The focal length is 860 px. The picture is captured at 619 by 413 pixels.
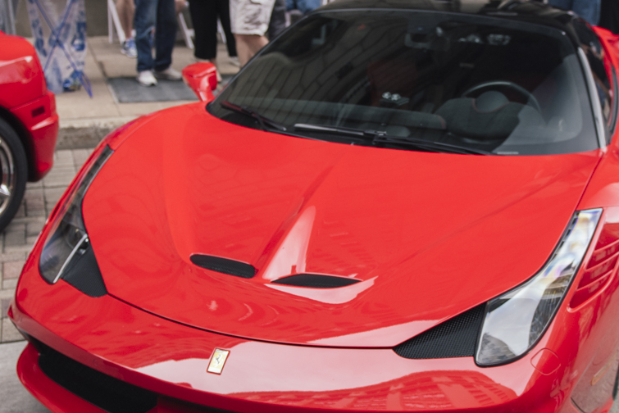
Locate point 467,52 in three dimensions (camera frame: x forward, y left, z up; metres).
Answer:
(3.58, -0.66, 0.64)

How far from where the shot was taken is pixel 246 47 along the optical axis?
23.7 feet

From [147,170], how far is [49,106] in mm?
1840

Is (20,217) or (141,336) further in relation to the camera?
(20,217)

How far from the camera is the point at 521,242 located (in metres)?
2.54

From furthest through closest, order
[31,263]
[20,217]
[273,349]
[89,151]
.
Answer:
[89,151], [20,217], [31,263], [273,349]

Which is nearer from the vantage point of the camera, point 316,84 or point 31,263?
point 31,263

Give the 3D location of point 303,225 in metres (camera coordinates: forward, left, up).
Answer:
(2.68, 0.02, -0.06)

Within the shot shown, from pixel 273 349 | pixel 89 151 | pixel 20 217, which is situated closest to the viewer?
pixel 273 349

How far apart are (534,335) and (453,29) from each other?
178 centimetres

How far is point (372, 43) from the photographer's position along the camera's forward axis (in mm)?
3702

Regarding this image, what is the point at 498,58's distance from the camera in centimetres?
356

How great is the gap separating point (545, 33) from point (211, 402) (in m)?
2.28

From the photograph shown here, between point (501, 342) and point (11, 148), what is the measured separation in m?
3.04

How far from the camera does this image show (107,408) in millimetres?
2539

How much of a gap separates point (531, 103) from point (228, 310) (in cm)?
165

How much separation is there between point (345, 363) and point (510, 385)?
426 mm

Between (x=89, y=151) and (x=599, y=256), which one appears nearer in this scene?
(x=599, y=256)

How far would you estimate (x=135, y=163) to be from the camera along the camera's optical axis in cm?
317

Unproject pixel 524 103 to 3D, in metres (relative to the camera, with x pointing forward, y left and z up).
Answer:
(3.38, -0.85, 0.41)

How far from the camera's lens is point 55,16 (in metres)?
7.23

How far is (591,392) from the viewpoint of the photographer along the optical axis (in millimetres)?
2459

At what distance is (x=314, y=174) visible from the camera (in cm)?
296
